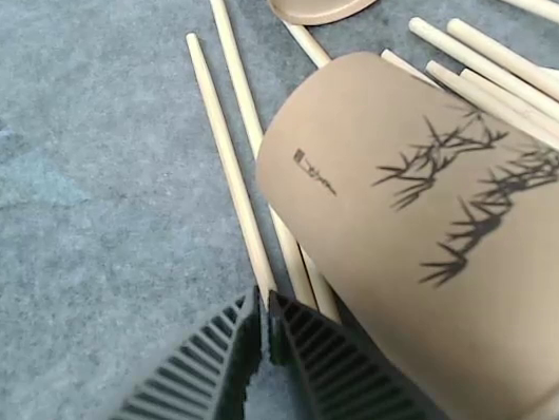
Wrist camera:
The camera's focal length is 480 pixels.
From where the camera sits, does the spot at pixel column 197, row 398 lie nearer than the spot at pixel column 75, row 196?
Answer:
Yes.
Report the depth value at the spot at pixel column 305, row 348. I need it in centimeters.
Answer:
10.5 cm.
Depth reading at the spot at pixel column 332, row 256 (centimeters)?
Answer:
11.3 cm.
In three-dimensional space, how far apart are the spot at pixel column 297, row 68 and the spot at pixel column 65, row 103 (centimeters)?
Answer:
9.2 cm.
Can you see whether the spot at pixel column 524, row 329 or the spot at pixel column 65, row 103 is farther from the camera?
Answer:
The spot at pixel column 65, row 103.
